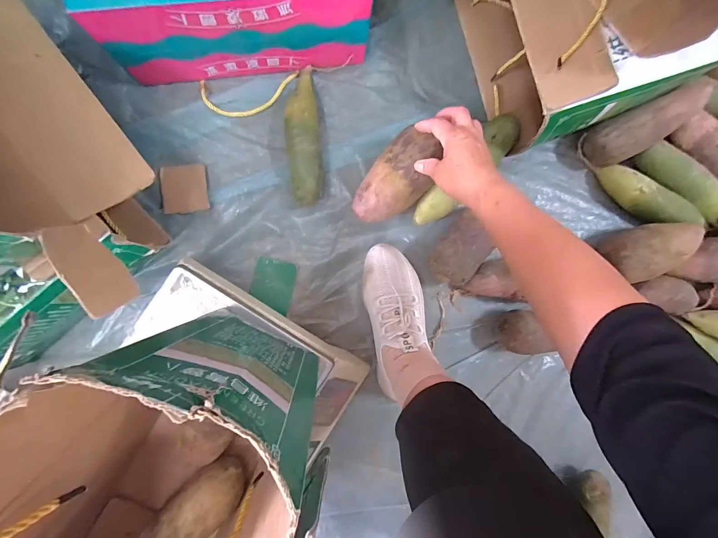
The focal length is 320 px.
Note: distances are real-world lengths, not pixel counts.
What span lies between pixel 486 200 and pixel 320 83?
0.33 metres

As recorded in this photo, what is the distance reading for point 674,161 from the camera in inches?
20.32

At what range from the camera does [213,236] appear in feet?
1.59

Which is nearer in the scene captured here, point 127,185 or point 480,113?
point 127,185

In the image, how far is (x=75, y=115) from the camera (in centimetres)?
35.6

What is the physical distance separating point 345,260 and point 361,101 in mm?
248

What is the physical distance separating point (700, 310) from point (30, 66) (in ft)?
3.18

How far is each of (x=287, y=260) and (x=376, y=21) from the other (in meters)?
0.41

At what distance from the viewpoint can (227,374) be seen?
0.630 ft

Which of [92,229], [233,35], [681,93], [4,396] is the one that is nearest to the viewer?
[4,396]

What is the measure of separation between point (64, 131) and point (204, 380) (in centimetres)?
36.4

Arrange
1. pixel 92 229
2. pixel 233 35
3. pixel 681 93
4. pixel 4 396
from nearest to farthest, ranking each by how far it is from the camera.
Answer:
pixel 4 396 → pixel 92 229 → pixel 233 35 → pixel 681 93

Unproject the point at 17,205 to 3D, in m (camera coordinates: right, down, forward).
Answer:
(-0.347, -0.065, 0.325)

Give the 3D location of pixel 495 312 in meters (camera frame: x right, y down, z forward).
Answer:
(0.226, 0.073, 0.529)

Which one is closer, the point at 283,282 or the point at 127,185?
the point at 127,185

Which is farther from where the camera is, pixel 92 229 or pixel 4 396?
pixel 92 229

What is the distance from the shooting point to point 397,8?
518 mm

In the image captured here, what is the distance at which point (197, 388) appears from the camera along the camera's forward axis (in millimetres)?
162

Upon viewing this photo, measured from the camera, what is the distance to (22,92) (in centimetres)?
34.5

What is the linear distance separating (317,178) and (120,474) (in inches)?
17.27

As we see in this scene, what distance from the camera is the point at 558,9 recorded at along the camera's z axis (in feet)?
1.29

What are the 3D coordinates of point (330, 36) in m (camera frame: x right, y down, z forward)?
(-0.039, -0.314, 0.432)

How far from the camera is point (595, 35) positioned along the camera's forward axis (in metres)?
0.40
